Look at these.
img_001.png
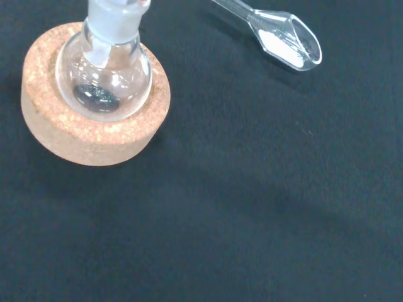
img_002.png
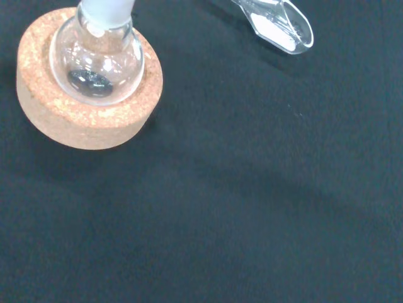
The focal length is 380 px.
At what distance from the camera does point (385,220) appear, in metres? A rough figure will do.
approximately 0.31 m
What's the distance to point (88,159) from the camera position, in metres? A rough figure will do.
approximately 0.22 m
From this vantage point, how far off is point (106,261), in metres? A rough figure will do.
approximately 0.21 m
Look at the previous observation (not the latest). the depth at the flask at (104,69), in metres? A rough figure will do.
approximately 0.19 m
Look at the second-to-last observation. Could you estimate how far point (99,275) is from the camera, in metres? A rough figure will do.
approximately 0.20 m
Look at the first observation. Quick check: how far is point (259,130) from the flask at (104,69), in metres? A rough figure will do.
approximately 0.13 m
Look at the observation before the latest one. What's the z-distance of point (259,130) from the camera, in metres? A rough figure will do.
approximately 0.29 m
